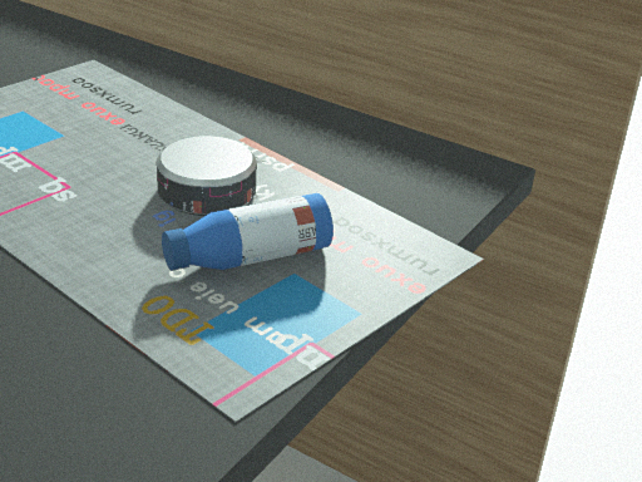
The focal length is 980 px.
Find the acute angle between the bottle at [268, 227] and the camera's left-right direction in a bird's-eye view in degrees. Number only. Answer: 25
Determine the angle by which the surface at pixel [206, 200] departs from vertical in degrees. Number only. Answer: 0
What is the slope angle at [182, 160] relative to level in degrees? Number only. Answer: 0
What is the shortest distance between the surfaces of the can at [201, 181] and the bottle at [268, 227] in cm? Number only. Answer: 4.2
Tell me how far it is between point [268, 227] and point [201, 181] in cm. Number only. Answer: 9.1
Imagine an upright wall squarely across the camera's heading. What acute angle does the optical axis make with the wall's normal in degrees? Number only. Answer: 33
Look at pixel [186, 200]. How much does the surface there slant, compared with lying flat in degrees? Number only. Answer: 90
